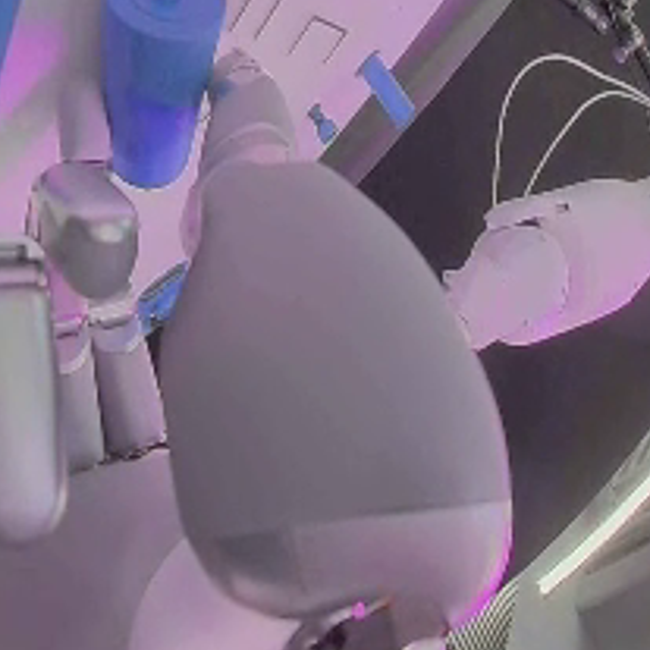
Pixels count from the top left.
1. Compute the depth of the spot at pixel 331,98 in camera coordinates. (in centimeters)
27.5 cm from the camera.
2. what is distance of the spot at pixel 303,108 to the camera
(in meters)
About 0.240 m.
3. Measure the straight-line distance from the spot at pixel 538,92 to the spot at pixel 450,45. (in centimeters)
approx 33.0 cm
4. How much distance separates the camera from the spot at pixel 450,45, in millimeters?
I'd say 481 mm.
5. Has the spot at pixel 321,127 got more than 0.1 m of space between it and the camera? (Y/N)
Y.
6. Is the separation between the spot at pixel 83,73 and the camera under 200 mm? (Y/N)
Y.
